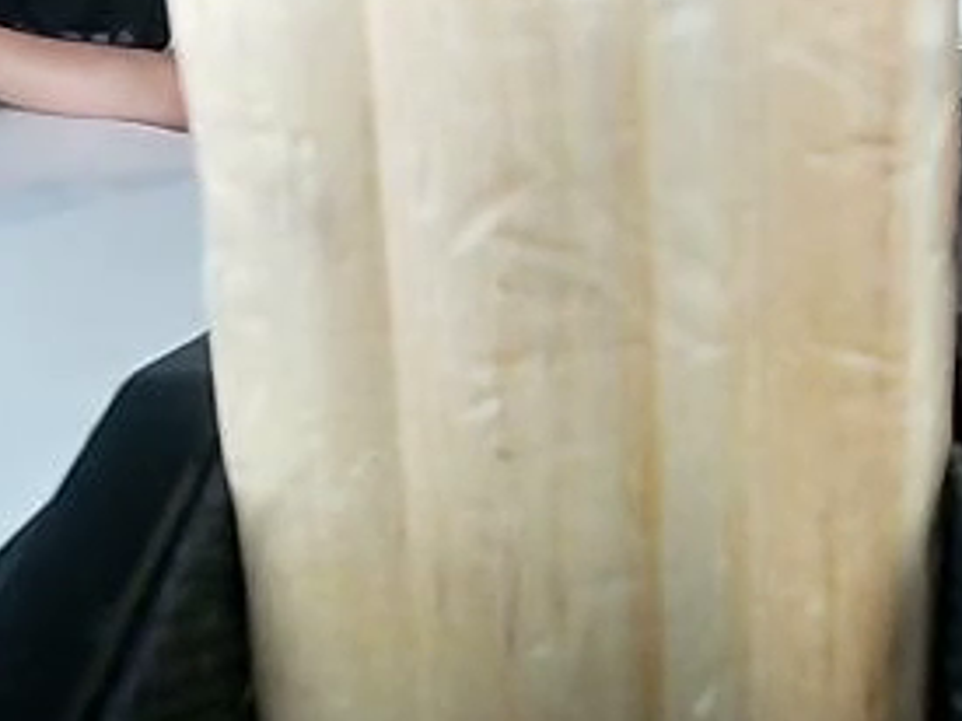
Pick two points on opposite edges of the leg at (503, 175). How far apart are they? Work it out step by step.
True size ≈ 4.3 cm
Endpoints: (201, 175), (956, 175)
Size in pixels = 956 - 201 = 755 px
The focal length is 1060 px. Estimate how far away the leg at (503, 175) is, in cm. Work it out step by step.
Depth = focal length · true size / size in pixels = 1060 · 4.3 / 755 = 6.0 cm
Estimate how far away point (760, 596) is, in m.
0.062
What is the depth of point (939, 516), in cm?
6.3
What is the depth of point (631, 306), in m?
0.060
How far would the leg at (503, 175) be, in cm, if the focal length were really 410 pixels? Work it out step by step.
Depth = focal length · true size / size in pixels = 410 · 4.3 / 755 = 2.3 cm
